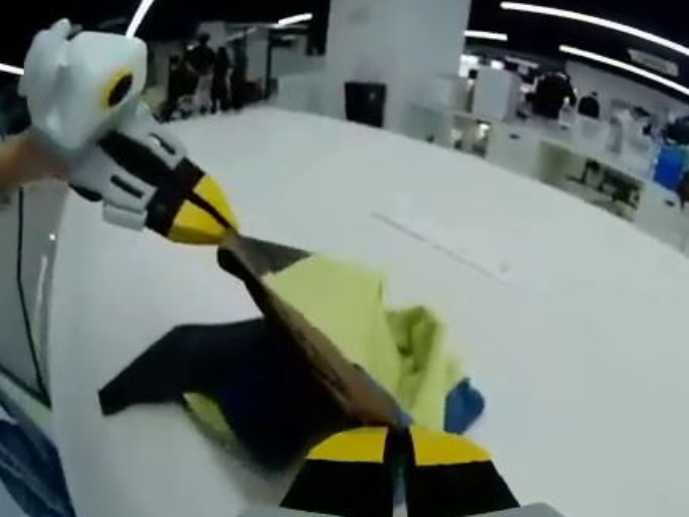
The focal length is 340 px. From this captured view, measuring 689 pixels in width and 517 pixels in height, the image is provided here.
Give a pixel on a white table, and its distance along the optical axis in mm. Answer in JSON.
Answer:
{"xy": [581, 326], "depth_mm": 350}

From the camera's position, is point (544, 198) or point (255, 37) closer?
point (544, 198)

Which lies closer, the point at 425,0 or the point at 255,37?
the point at 425,0

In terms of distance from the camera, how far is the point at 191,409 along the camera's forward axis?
261mm

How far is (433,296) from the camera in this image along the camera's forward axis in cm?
40.4

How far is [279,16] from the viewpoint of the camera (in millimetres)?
4834

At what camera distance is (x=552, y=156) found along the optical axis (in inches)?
85.05

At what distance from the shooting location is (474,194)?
0.73 metres

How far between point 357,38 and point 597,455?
3.52m

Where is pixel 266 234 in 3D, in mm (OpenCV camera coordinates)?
(-126, -39, 533)

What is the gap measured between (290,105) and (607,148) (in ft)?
6.98

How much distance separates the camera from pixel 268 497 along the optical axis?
0.20 meters

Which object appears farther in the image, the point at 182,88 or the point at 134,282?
the point at 182,88

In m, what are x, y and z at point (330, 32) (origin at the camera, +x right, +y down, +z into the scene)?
(-0.252, -2.399, 3.016)

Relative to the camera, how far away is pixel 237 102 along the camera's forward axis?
5152mm

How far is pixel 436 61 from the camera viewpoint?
9.190 feet

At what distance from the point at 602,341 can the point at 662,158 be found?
6.960ft

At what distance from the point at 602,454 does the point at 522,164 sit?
2271 millimetres
